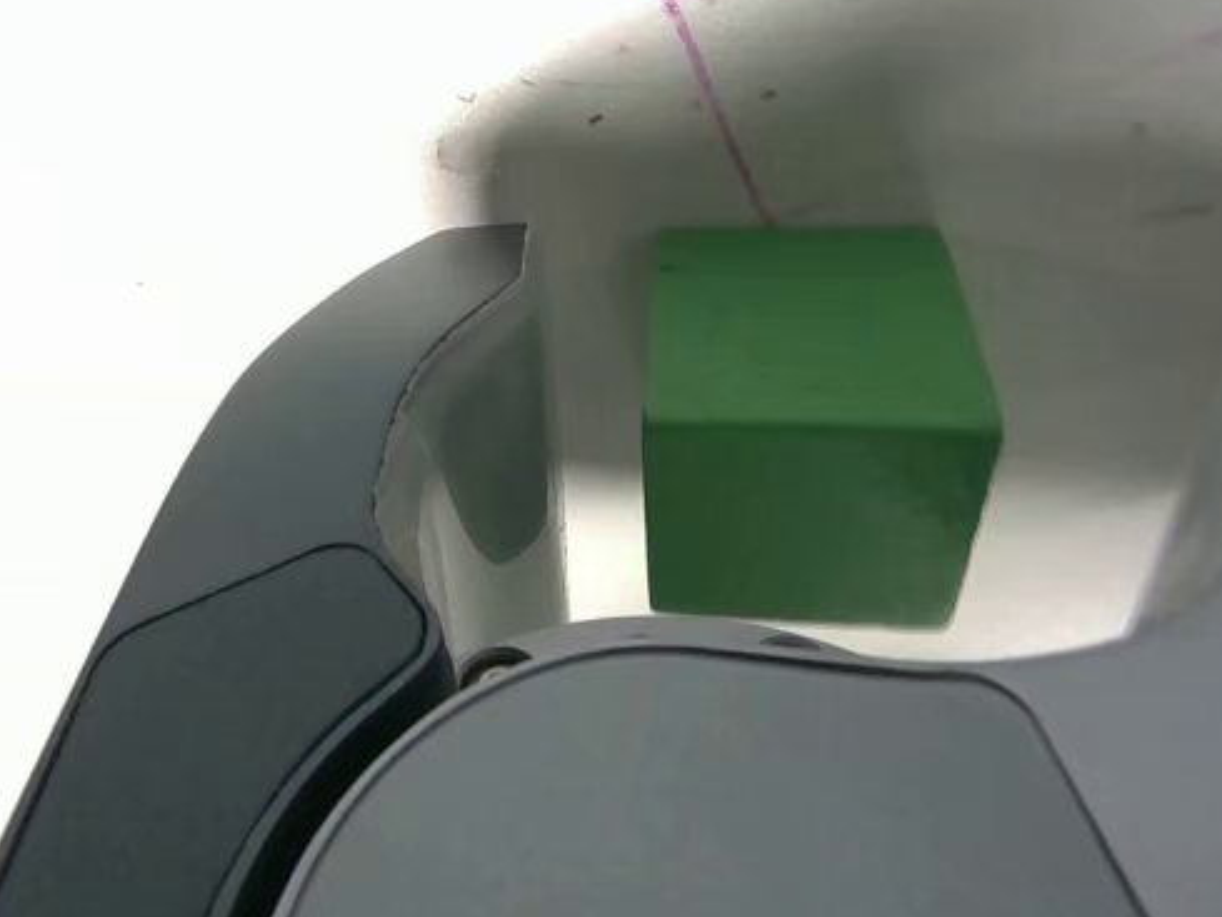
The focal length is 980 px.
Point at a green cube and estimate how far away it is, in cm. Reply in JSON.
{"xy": [820, 398], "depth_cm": 11.2}
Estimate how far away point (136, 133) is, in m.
0.145
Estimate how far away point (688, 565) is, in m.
0.127
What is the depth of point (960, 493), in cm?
11.2
